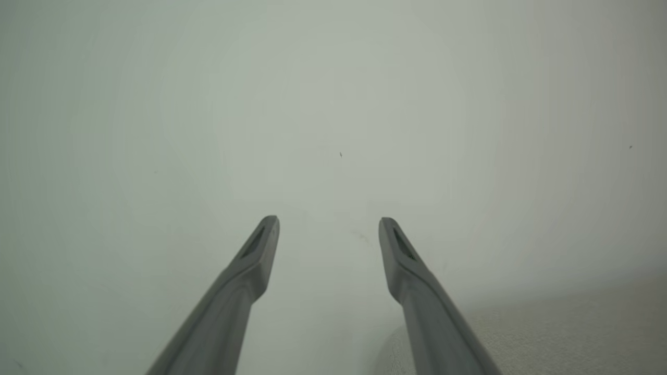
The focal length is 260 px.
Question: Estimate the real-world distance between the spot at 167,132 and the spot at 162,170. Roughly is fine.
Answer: It's about 7 centimeters.

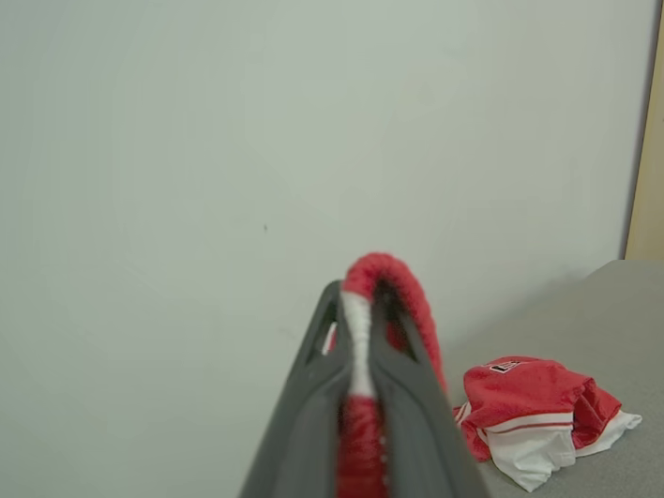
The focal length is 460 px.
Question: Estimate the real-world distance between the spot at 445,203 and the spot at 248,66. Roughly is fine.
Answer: It's about 47 centimeters.

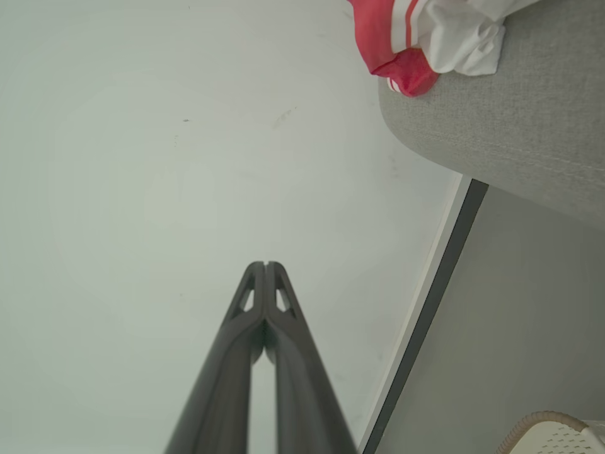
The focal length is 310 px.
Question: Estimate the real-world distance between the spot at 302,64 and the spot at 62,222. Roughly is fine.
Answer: It's about 53 centimeters.

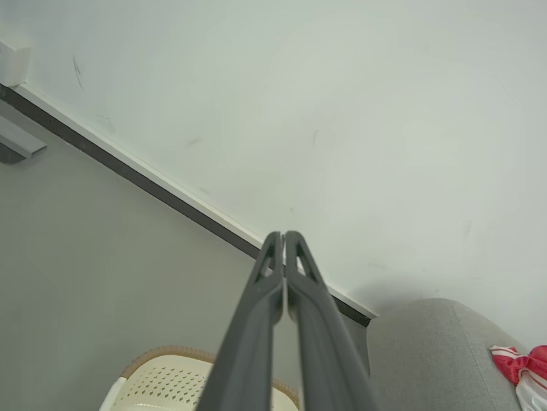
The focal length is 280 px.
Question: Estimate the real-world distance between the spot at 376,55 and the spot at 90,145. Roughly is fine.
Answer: It's about 66 centimeters.

